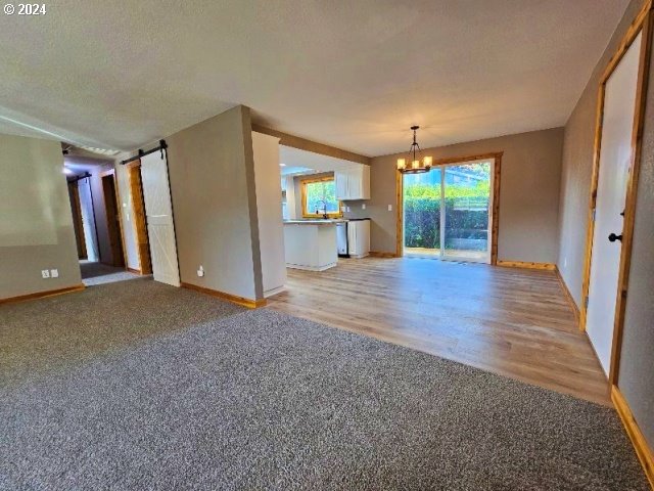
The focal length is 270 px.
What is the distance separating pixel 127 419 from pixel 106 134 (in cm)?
419

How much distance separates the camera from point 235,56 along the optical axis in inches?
84.7

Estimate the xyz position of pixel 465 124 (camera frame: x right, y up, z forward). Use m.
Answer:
(2.10, 1.84, 4.14)

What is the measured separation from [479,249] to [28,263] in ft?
25.5

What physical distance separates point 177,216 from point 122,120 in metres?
1.45

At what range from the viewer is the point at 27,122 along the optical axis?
11.2 ft

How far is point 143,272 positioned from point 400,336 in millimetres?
5428

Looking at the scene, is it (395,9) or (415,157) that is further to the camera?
(415,157)

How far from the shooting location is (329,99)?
3.06 metres

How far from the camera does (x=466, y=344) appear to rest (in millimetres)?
2295

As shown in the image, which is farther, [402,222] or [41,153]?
[402,222]

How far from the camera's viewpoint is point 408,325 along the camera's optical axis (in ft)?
8.85

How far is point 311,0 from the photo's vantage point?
160cm

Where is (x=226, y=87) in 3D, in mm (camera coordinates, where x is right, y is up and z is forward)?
(-988, 1549, 2680)

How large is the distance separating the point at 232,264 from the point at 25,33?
2.56 meters

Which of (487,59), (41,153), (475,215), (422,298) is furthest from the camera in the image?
(475,215)

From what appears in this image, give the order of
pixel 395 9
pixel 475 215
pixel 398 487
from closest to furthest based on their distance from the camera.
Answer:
pixel 398 487 → pixel 395 9 → pixel 475 215

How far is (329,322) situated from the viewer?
2848mm

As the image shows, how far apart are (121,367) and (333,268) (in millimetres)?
3808

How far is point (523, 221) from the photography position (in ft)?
16.3

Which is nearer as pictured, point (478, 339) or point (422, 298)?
point (478, 339)

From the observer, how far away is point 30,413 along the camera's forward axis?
1.64 metres

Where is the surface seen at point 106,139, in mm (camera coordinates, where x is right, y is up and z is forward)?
(-3477, 1670, 4312)
